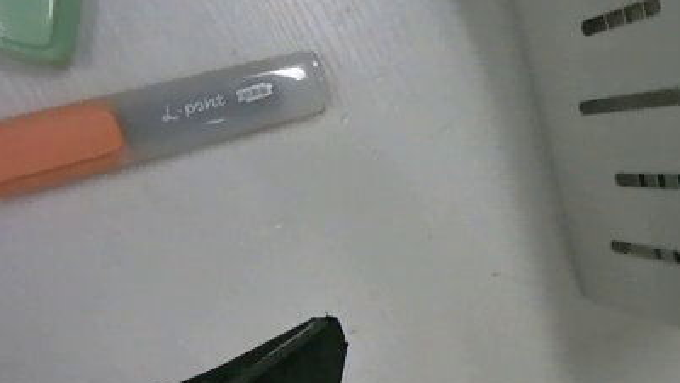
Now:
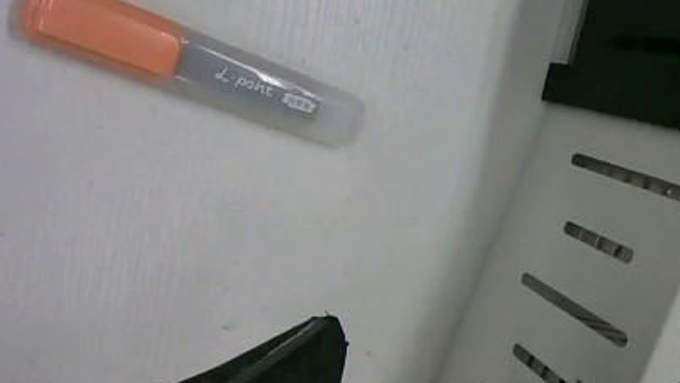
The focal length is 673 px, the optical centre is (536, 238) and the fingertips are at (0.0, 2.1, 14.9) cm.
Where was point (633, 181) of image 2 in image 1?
out of view
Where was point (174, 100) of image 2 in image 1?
[153, 168]
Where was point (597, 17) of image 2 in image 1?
out of view
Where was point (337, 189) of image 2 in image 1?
[354, 148]
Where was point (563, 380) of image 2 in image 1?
out of view
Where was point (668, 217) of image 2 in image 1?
out of view
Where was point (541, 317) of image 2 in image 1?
[619, 132]
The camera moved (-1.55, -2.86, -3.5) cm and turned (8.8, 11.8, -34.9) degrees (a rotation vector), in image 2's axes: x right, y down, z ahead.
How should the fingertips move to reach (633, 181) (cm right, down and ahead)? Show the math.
Match in image 1: out of view, so can't triangulate
Depth: about 28.5 cm
Right of the camera = (x - centre x) * depth / focal length = (633 - 536) * 28.5 / 673 = 4.1 cm
Down from the camera = (y - centre y) * depth / focal length = (181 - 238) * 28.5 / 673 = -2.4 cm
From the fingertips = (right, down, depth) - fingertips = (4.1, -2.4, 28.5) - (0.0, 2.1, 14.9) = (4.1, -4.5, 13.6) cm
Between the fingers? no
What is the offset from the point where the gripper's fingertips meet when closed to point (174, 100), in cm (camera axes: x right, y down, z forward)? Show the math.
Match in image 1: (153, 168)
Lens distortion: small
With the camera's turn undone = (153, 168) rotated by (-8.8, -11.8, 34.9) degrees = (65, -9)
Shift in x = 65 - 174 = -109 px
Pixels from centre = 65 - 536 = -471 px
Depth = (focal length * move right - pixels from centre * move ahead) / shift = (673 * (-1.55) - (-471) * (-3.5)) / (-109) = (-1043.15 - 1648.5) / (-109) = -2691.65 / (-109) = 24.7 cm
Right of the camera: about -13.5 cm
Down from the camera: about -5.2 cm
From the fingertips = (right, down, depth) - fingertips = (-13.5, -5.2, 24.7) - (0.0, 2.1, 14.9) = (-13.5, -7.3, 9.8) cm
Between the fingers? no
